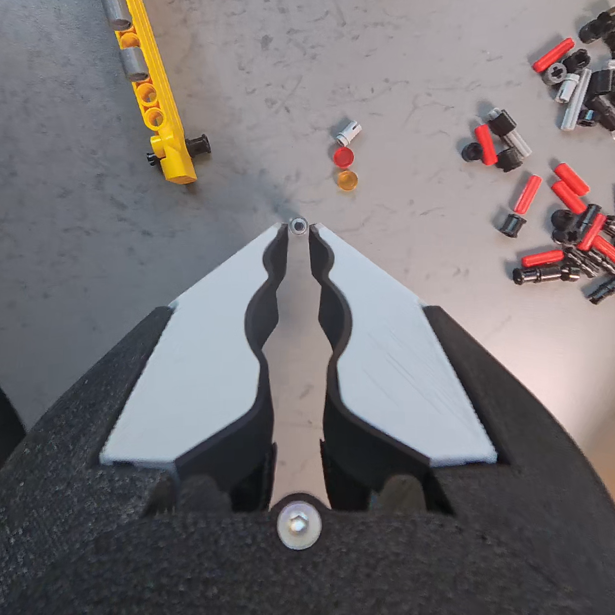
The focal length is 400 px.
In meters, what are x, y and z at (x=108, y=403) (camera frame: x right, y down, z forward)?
(-0.036, 0.017, 0.073)

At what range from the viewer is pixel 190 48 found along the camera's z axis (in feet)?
0.468

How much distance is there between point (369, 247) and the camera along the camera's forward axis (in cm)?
16.5

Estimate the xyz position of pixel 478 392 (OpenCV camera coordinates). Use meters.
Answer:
(0.032, 0.015, 0.077)

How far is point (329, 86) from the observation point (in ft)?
0.487

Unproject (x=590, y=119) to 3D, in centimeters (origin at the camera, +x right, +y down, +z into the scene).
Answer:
(11.0, -7.5, 14.9)

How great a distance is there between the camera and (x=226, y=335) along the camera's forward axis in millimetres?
87

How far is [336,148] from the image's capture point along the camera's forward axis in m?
0.154

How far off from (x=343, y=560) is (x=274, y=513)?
0.037 feet

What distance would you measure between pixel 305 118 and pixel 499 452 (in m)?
0.133

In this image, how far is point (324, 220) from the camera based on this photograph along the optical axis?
0.161 m

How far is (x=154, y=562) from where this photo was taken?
5.1cm

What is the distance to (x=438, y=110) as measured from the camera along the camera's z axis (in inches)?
6.00

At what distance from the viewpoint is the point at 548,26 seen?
0.146 meters
